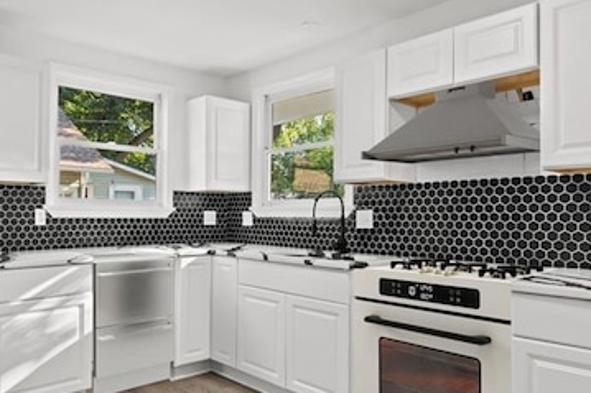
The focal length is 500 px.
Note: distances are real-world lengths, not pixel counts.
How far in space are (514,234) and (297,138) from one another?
1908mm

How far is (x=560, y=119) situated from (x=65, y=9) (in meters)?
2.86

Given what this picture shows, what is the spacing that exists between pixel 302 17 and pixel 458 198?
1.53m

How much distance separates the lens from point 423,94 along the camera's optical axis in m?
3.08

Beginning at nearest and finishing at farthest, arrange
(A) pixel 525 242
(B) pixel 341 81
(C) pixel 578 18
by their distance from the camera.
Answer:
(C) pixel 578 18 < (A) pixel 525 242 < (B) pixel 341 81

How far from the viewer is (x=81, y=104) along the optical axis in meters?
3.79

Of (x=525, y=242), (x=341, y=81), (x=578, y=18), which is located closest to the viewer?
(x=578, y=18)

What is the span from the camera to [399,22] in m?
3.48

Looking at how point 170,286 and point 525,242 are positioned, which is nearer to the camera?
point 525,242

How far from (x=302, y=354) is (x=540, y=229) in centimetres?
152

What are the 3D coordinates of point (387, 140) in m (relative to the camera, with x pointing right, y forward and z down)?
(0.50, 2.92, -0.31)

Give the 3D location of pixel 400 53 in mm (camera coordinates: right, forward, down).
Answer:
(605, 3119, -844)

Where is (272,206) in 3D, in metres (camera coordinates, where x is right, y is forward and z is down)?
(-0.21, 4.28, 0.09)

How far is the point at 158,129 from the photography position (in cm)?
426

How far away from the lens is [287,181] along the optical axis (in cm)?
430

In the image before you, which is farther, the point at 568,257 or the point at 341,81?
the point at 341,81

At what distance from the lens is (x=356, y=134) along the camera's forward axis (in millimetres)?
3344

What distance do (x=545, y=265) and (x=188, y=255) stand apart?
227 centimetres

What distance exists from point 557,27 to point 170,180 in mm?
2919

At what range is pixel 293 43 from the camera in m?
3.89

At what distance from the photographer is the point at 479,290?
2.39m

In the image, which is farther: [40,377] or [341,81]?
[341,81]

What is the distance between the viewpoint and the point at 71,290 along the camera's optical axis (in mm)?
2971
